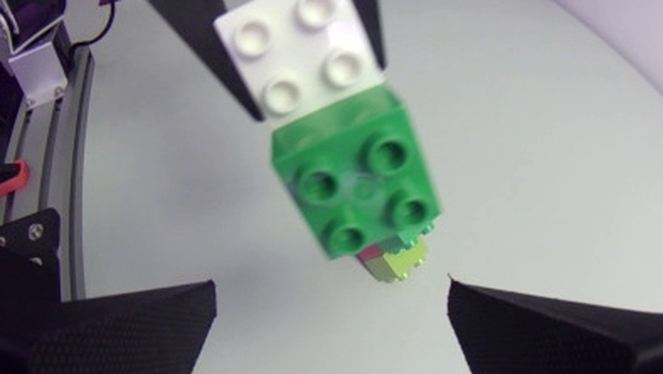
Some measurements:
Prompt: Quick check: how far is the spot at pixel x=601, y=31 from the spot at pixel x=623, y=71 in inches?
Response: about 5.5 inches

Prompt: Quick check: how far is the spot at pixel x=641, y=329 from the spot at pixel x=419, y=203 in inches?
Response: about 2.1 inches

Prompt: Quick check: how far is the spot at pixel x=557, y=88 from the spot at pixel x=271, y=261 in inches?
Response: about 17.0 inches

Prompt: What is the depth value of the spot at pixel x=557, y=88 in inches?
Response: about 17.4 inches

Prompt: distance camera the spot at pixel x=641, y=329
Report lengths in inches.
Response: about 1.7 inches

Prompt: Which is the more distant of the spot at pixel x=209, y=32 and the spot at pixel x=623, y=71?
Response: the spot at pixel x=623, y=71

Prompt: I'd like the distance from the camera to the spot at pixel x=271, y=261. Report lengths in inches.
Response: about 10.7 inches

